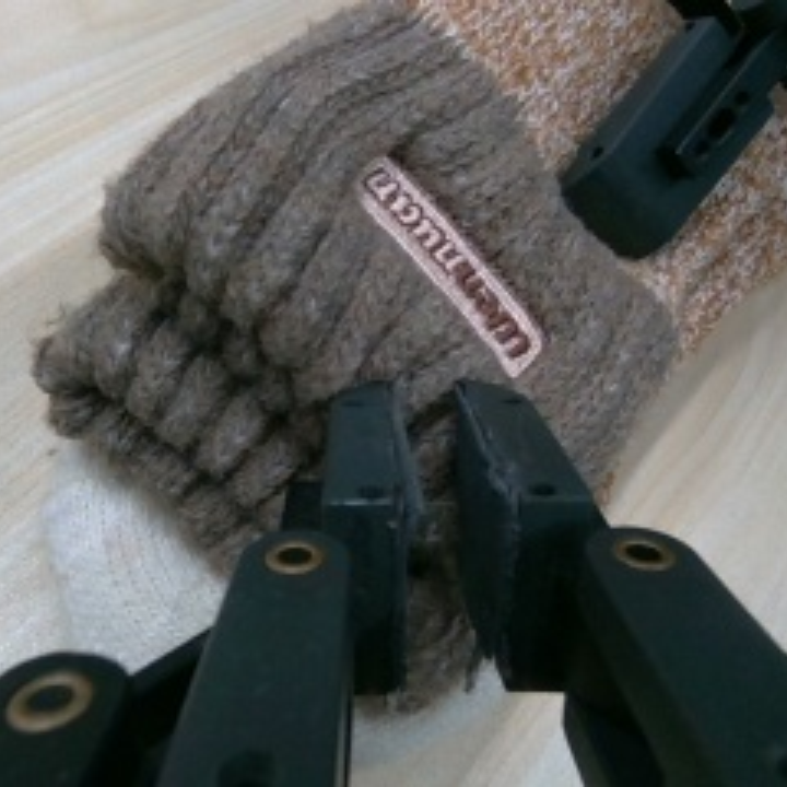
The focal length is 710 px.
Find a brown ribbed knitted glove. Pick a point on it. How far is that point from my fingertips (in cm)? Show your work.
Where the fingertips would meet: pixel (428, 441), depth ≈ 11.4 cm
Brown ribbed knitted glove: pixel (345, 241), depth ≈ 10.3 cm
Ahead = object depth - fingertip depth = 10.3 - 11.4 = -1.1 cm
Right of the fingertips ≈ -1.3 cm
Down from the fingertips ≈ -3.0 cm
Distance = √(ahead² + right² + down²) = √((-1.1)² + (-1.3)² + (-3.0)²) = 3.4 cm
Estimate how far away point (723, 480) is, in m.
0.172
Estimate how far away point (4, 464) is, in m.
0.138
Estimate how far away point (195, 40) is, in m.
0.202
